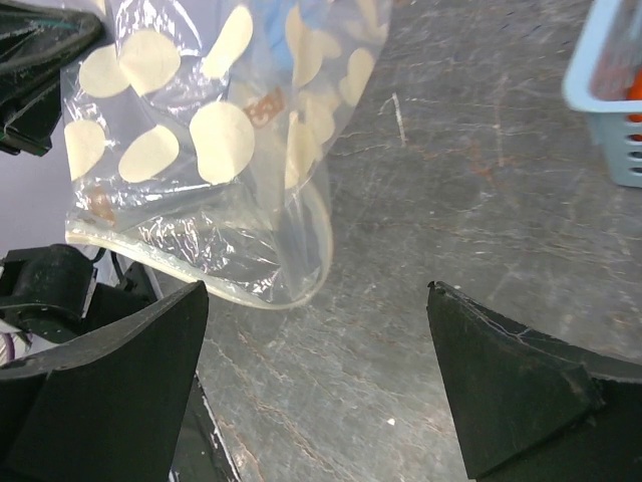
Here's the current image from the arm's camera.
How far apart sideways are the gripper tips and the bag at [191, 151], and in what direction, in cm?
left by 4.8cm
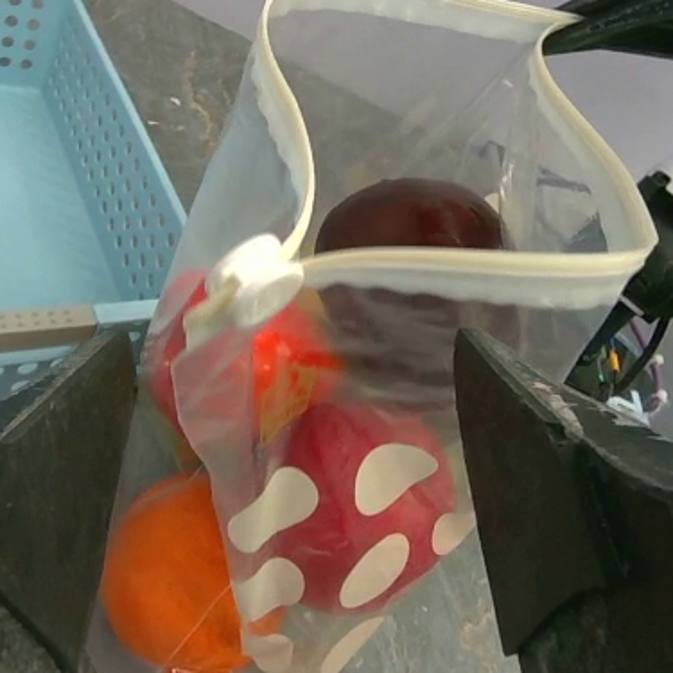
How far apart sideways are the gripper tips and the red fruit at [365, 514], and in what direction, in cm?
right by 1.9cm
